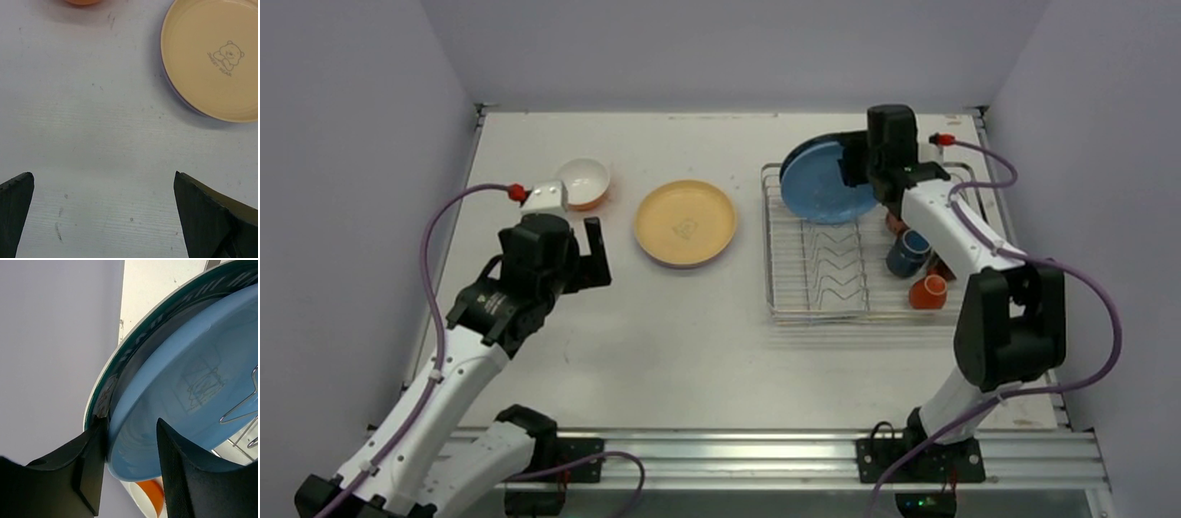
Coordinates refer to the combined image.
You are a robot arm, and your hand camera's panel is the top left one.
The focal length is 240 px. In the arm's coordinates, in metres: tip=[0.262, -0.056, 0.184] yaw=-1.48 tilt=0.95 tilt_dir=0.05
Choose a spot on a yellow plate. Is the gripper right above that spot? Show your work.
Yellow plate: pixel (234, 58)
Going straight down, the gripper lands at: (98, 181)
Gap right in the picture ≈ 0.187 m
Gap up in the picture ≈ 0.171 m
Picture right, in the arm's axes = (cos(yaw), sin(yaw)) = (cos(-1.48), sin(-1.48)) = (0.091, -0.996)
Picture up, in the arm's axes = (-sin(yaw), cos(yaw)) = (0.996, 0.091)
Move = gap right · picture right + gap up · picture up = 0.187 · (0.091, -0.996) + 0.171 · (0.996, 0.091) = (0.187, -0.171) m
Goal = tip + move = (0.262, -0.056) + (0.187, -0.171) = (0.449, -0.227) m
Distance to move = √(0.187² + (-0.171)²) = 0.253 m
Lined up (within 0.02 m)? 0.253 ≥ 0.02, so no
